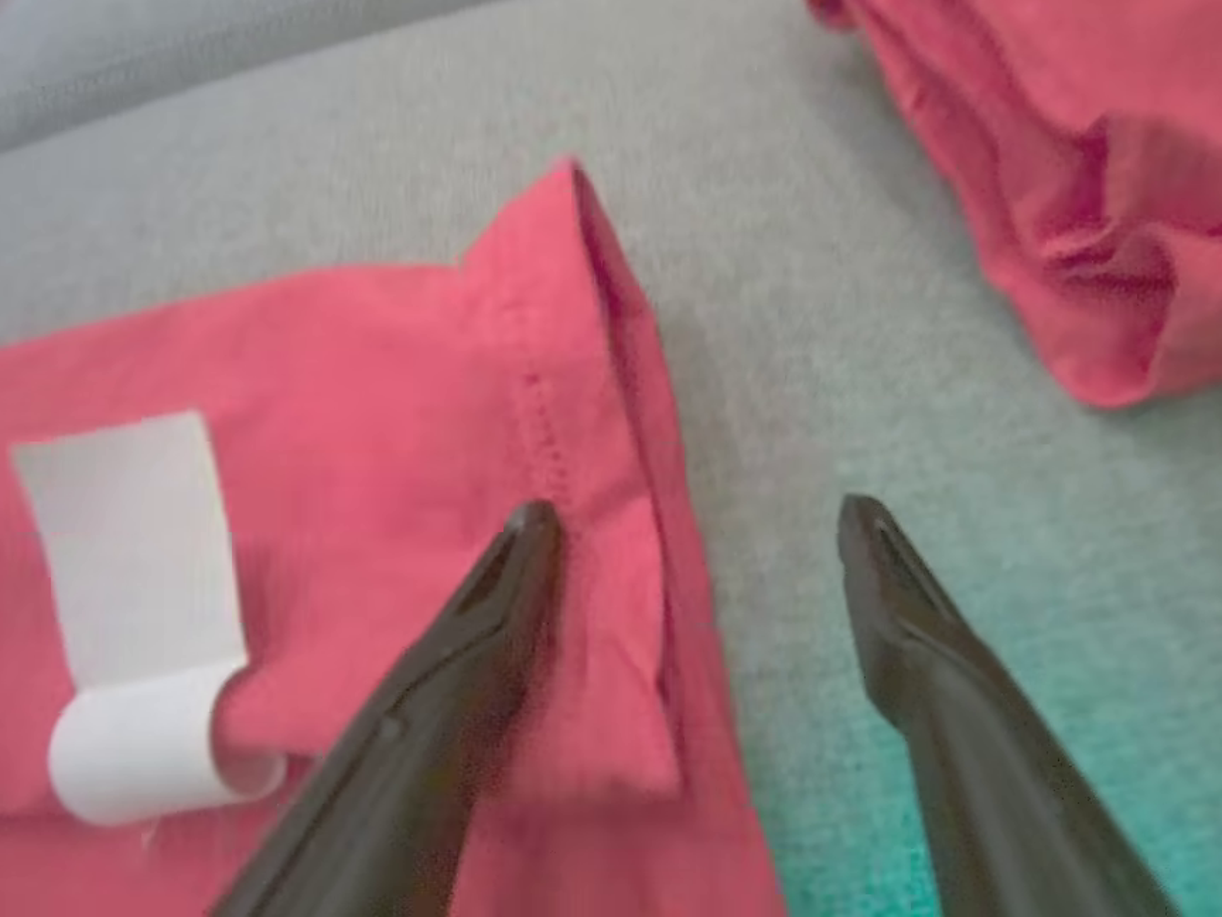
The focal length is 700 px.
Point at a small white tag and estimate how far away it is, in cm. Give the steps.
Location: (122, 483)
Edge pixels: (98, 431), (176, 812)
Apparent span = √((176 − 98)² + (812 − 431)²) = 389 px
Real span ≈ 5.0 cm
Depth = focal length × real span / apparent span = 700 × 5.0 / 389 = 9.0 cm
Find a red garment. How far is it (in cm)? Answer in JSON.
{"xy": [423, 395], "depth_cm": 11.8}
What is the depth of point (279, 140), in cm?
19.8
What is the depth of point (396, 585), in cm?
10.5
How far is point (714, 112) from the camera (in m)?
0.173
